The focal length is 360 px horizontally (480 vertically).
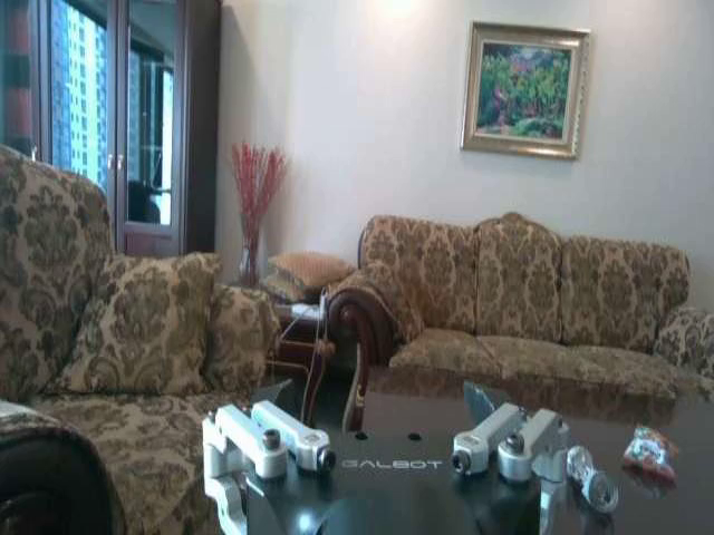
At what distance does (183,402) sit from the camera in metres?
1.09

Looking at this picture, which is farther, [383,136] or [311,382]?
[383,136]

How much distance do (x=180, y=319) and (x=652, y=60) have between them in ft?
10.38

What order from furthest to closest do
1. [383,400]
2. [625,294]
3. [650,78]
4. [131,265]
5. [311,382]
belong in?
[650,78] → [625,294] → [311,382] → [131,265] → [383,400]

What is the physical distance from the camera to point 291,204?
2.74 m

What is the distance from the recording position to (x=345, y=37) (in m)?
2.65

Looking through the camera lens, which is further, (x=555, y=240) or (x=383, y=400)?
(x=555, y=240)

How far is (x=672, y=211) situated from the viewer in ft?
8.36

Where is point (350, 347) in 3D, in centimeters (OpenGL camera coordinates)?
(-6.0, -30.4, -187.7)

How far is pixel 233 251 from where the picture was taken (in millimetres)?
2781

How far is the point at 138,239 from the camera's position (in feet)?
7.86

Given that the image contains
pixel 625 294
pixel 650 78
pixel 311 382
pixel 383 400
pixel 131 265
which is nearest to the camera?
pixel 383 400

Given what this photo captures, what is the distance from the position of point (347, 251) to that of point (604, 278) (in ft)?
5.59

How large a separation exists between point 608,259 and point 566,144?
0.69 meters

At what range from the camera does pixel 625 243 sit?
2345mm

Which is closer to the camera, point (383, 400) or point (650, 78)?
point (383, 400)

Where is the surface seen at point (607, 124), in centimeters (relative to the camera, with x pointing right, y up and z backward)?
(173.4, 76.5, -255.5)

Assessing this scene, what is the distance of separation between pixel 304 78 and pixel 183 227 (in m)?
1.18

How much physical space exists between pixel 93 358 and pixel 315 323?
990 millimetres

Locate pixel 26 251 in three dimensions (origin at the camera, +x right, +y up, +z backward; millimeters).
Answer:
(-1000, 37, -1072)

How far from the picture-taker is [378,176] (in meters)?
2.69

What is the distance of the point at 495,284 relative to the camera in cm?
234.4

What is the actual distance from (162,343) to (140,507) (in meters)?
0.49
